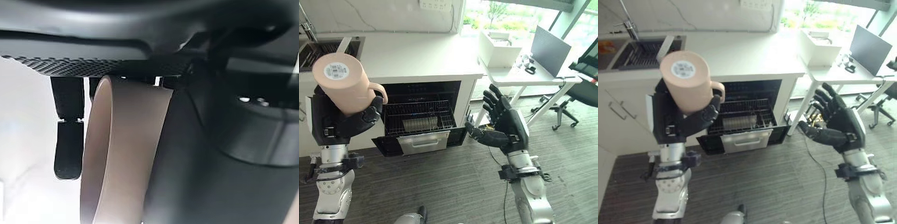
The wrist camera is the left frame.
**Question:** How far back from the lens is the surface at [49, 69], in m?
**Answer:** About 0.104 metres.

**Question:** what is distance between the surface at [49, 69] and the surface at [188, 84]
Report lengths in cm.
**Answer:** About 6.9 centimetres.

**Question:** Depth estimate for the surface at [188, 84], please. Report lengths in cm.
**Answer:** About 6.4 centimetres.

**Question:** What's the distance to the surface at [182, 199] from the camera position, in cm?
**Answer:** About 6.6 centimetres.

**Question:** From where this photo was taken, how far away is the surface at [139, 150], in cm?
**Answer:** About 8.8 centimetres.

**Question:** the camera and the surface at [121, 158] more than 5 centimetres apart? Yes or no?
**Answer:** Yes.

